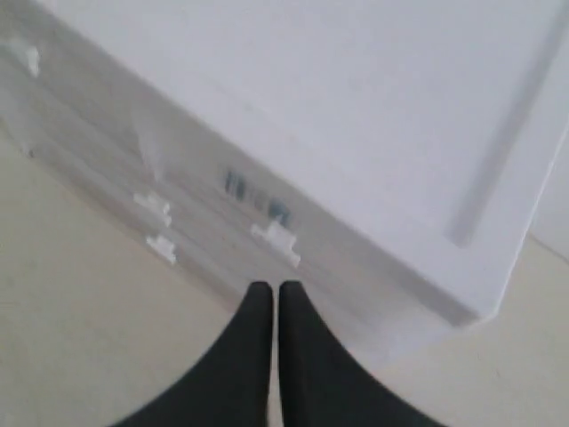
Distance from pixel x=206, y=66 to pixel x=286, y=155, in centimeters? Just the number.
5.6
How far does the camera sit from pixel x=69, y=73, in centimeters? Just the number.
23.4
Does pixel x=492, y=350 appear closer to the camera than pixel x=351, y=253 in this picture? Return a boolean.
False
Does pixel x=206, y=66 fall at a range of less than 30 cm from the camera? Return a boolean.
True
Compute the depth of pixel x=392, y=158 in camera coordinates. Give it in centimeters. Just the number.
18.5
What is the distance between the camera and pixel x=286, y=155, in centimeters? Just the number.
18.0
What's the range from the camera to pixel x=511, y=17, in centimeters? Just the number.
23.3
